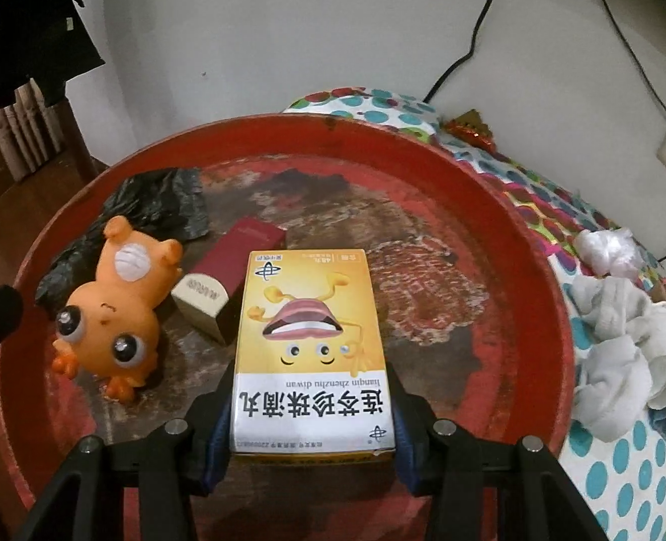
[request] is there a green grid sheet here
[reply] No
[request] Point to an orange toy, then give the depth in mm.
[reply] (113,325), 105 millimeters
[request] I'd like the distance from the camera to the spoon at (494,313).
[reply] This image doesn't seem to have a spoon in it.
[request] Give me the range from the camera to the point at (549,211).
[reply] 254 millimeters
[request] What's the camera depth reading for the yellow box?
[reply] 105 millimeters
